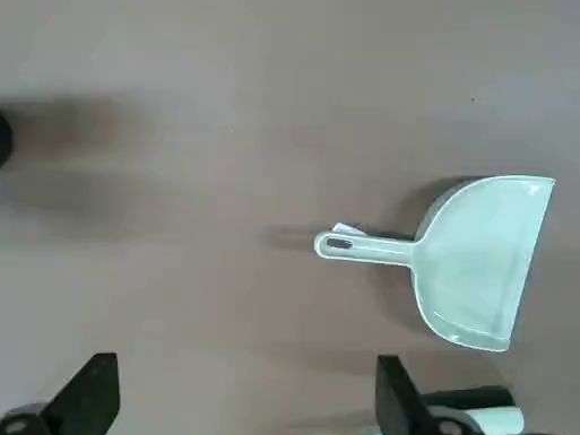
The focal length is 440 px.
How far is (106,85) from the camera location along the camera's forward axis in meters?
0.561

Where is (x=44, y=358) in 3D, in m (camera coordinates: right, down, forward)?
(-0.363, 0.209, 0.629)

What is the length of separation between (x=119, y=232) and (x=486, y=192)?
487 millimetres

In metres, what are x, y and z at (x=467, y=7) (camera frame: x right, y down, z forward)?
(0.213, -0.254, 0.534)

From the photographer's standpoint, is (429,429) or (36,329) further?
(36,329)

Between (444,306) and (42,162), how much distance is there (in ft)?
1.890

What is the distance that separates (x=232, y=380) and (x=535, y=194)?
1.566ft

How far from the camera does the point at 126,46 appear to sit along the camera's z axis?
0.553m

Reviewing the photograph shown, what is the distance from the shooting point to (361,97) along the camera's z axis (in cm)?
55.5

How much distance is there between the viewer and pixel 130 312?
2.011ft

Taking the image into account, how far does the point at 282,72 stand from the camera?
0.553 meters

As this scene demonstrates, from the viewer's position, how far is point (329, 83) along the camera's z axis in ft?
1.816

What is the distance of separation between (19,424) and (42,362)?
0.639 meters

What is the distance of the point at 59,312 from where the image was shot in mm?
616

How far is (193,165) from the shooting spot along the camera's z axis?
0.576m

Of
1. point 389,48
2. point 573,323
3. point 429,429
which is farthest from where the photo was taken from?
point 573,323

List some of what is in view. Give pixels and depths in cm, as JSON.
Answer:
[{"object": "dustpan", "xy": [475, 264], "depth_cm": 58.2}]

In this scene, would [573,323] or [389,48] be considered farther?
[573,323]
